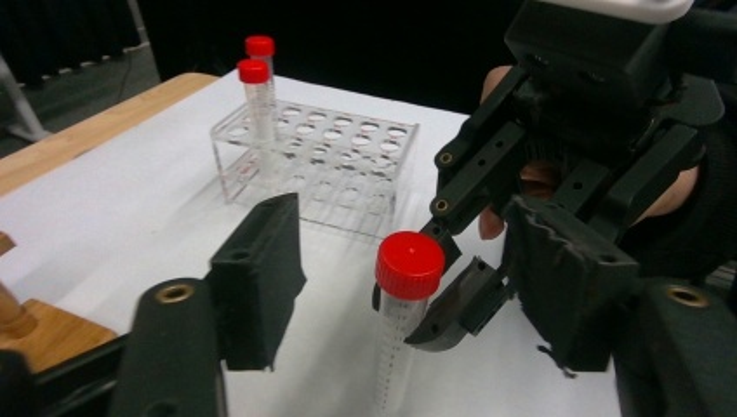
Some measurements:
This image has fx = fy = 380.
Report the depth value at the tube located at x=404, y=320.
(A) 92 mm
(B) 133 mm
B
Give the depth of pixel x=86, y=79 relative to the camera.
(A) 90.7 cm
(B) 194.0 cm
B
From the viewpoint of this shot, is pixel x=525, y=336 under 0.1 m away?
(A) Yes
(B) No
B
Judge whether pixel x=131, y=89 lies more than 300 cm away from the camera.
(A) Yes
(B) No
B
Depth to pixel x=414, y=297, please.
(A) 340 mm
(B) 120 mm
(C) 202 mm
B
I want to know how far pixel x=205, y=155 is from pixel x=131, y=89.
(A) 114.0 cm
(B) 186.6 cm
B
